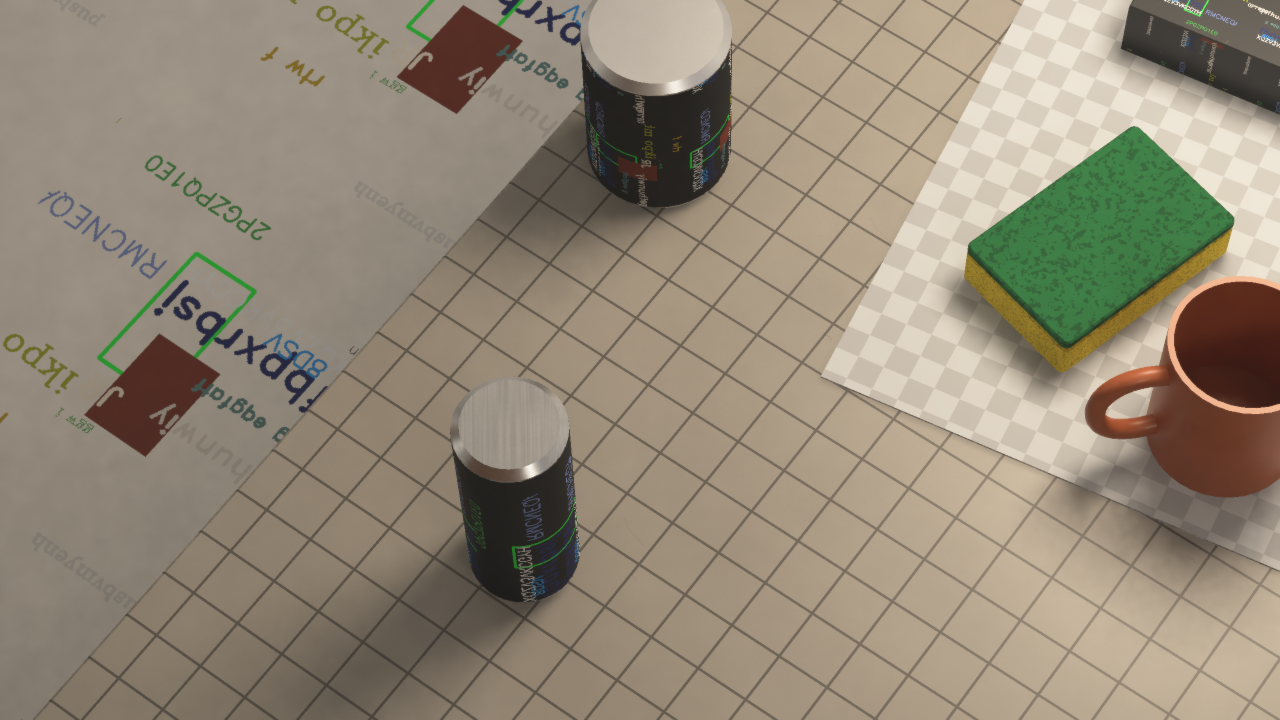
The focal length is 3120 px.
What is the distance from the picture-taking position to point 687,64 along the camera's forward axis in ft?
4.935

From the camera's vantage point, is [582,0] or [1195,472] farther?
[582,0]

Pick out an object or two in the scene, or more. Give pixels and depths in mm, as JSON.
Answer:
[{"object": "mug", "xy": [1229, 369], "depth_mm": 1535}, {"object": "can", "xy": [516, 488], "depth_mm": 1379}]

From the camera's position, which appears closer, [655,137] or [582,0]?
[655,137]

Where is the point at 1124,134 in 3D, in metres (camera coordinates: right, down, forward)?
(0.244, -0.114, 1.573)

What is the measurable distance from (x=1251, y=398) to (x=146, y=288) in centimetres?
120.5

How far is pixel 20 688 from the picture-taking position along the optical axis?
2337 mm

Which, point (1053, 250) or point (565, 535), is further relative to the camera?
point (1053, 250)

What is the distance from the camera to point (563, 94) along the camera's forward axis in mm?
2592

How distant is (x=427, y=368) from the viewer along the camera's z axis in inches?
61.06

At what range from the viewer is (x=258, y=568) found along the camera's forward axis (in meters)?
1.498

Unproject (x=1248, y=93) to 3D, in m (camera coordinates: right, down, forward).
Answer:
(0.314, -0.138, 1.611)

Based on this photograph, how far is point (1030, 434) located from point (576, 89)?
1.128 meters

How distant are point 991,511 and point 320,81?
122.0 centimetres

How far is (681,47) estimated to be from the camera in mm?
1509

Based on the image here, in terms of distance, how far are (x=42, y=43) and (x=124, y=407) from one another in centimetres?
36.4

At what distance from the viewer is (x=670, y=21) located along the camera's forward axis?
151.7cm

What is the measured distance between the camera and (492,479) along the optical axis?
137.3cm
